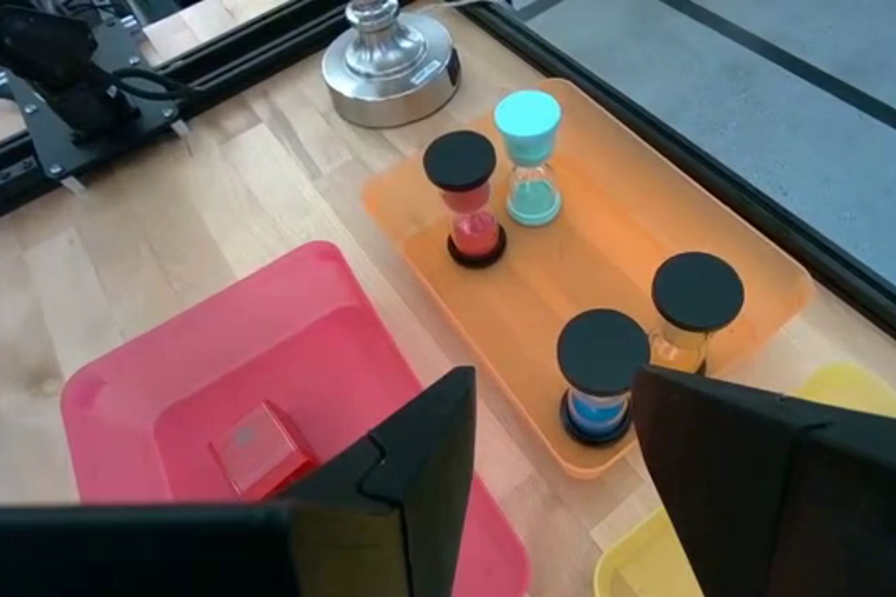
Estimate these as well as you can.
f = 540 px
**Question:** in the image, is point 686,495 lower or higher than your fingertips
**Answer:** lower

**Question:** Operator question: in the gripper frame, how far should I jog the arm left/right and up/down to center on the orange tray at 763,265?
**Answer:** right by 0.170 m and down by 0.057 m

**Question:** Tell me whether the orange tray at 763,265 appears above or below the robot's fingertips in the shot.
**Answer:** above

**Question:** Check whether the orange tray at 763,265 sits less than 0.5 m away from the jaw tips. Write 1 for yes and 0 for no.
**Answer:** 1

